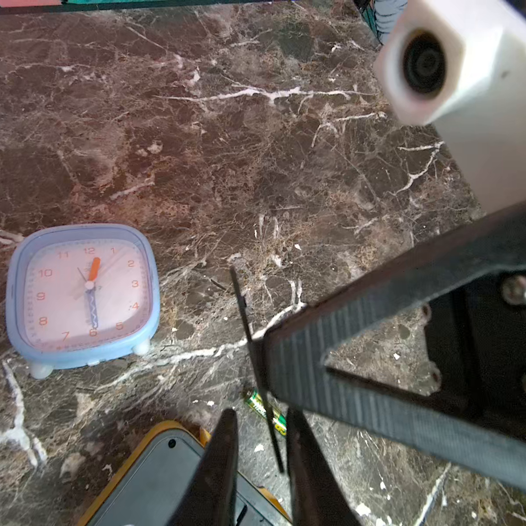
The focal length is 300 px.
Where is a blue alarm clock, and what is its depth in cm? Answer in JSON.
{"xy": [81, 305], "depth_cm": 20.4}
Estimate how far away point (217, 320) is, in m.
0.270
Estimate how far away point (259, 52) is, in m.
0.400
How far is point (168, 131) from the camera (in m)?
0.313
